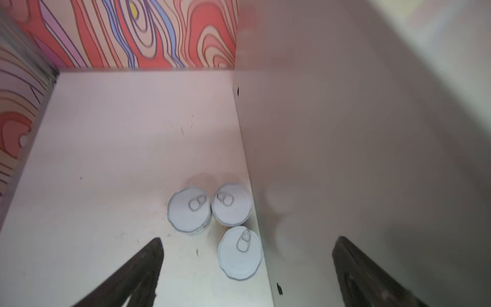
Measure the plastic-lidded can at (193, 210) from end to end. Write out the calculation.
Real size ≈ 7.3 cm
Endpoints: (167, 210), (210, 210)
Size in the image = 210 - 167 = 43 px
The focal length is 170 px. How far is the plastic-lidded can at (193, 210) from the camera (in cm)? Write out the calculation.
Distance = focal length · real size / size in the image = 170 · 7.3 / 43 = 28.9 cm
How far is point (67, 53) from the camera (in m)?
0.467
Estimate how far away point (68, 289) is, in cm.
27.9
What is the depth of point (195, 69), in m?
0.553
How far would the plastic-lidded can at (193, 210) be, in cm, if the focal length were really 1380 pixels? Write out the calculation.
Distance = focal length · real size / size in the image = 1380 · 7.3 / 43 = 234.3 cm
